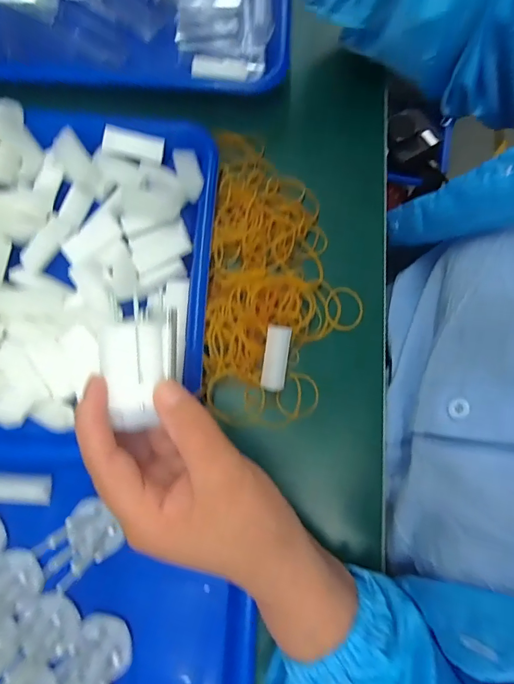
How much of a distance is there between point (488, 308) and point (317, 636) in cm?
20.0

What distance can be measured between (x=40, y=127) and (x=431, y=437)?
363 mm

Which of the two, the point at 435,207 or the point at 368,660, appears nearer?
the point at 368,660

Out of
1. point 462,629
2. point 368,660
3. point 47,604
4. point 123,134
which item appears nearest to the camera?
point 462,629

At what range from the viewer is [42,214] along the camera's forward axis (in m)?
0.33

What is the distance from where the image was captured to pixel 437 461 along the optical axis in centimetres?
24.1

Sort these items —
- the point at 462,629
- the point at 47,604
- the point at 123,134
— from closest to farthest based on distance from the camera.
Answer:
the point at 462,629, the point at 47,604, the point at 123,134

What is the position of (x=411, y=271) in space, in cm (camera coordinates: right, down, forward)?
(13.2, -6.0, 35.7)

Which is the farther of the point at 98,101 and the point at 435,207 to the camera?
the point at 98,101

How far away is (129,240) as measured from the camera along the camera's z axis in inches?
12.66

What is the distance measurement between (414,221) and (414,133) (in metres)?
0.38

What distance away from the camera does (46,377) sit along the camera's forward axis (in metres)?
0.29

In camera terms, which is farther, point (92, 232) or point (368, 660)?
point (92, 232)

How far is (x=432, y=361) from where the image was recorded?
267 millimetres

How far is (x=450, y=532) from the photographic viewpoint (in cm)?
22.4

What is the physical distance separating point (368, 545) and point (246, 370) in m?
0.16

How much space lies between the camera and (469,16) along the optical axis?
0.28 metres

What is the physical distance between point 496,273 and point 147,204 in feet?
0.80

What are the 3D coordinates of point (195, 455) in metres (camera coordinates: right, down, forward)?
(-0.030, 0.055, 0.203)

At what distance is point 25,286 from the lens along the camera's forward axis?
312 mm

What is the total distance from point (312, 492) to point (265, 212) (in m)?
0.23

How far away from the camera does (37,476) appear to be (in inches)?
11.92

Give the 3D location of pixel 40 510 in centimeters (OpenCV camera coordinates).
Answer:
(-15.5, 12.1, 29.9)
